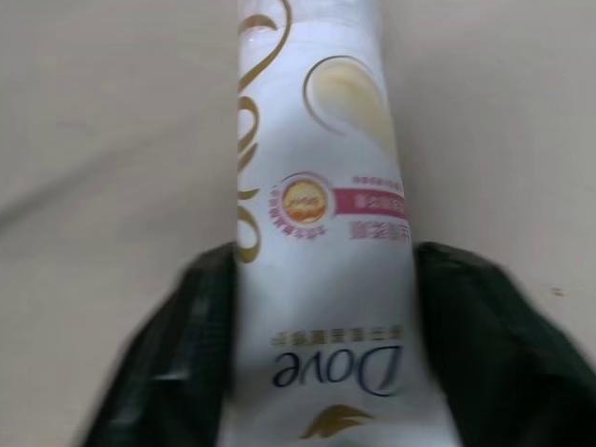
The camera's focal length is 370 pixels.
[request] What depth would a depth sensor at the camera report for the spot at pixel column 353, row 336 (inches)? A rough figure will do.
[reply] 3 in from the camera.
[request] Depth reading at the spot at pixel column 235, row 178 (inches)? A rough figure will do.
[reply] Around 4 in.
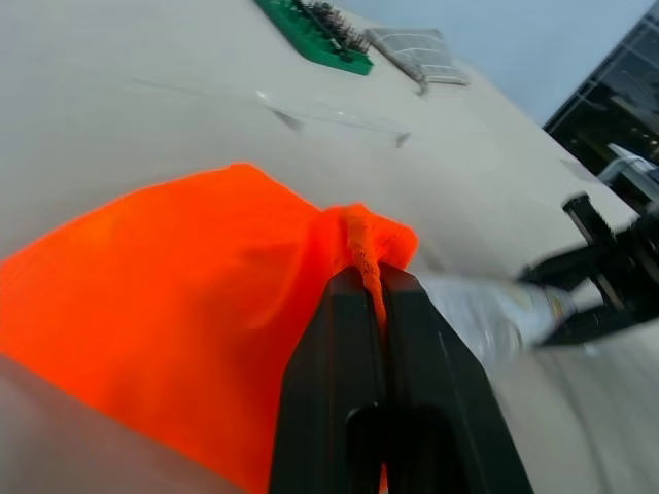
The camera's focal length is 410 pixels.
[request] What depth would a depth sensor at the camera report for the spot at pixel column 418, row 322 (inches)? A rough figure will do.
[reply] 3 in from the camera.
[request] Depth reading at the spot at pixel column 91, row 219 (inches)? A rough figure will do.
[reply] Around 6 in.
